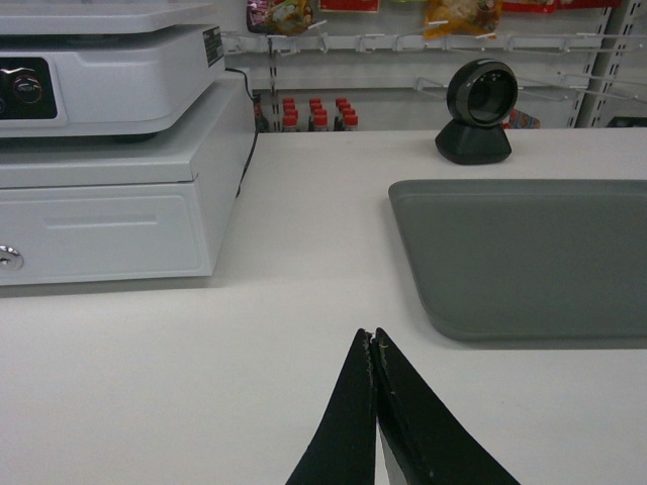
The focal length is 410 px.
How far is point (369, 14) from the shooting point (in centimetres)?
106.5

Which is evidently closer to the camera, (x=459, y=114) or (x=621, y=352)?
(x=621, y=352)

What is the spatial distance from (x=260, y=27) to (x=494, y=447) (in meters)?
1.107

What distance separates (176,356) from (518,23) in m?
1.231

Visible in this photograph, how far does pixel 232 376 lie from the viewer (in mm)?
264

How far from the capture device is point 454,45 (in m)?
1.107

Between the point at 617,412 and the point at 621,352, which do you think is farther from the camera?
the point at 621,352

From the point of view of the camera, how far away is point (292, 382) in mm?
259

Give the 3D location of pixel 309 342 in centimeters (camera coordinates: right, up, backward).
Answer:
(-1.4, -6.6, -29.1)

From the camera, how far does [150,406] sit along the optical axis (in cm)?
24.3

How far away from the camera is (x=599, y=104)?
1233 millimetres

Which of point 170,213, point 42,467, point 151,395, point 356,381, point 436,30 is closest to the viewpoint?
point 356,381

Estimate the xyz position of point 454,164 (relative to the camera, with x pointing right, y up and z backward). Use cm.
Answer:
(18.3, 12.6, -59.9)

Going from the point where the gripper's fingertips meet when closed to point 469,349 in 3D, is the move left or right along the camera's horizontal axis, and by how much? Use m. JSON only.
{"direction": "right", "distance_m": 0.089}

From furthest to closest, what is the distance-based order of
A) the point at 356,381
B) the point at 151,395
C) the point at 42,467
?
1. the point at 151,395
2. the point at 42,467
3. the point at 356,381

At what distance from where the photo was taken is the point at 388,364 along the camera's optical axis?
0.274 feet

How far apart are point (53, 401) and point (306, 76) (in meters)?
1.078

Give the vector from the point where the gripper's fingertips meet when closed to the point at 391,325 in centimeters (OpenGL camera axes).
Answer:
(3.7, -3.4, -20.3)

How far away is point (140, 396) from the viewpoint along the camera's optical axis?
250 mm

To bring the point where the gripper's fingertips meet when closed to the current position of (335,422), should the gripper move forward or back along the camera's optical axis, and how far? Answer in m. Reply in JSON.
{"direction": "back", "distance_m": 0.031}

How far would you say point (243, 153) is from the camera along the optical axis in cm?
53.0

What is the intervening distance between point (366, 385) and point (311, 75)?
3.906ft

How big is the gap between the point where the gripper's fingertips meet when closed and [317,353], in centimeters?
18.8

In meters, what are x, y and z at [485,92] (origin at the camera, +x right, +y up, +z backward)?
(0.219, 0.221, -0.568)

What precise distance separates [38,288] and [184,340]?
151mm

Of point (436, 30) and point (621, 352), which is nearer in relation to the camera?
point (621, 352)

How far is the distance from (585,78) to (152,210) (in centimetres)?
134.1
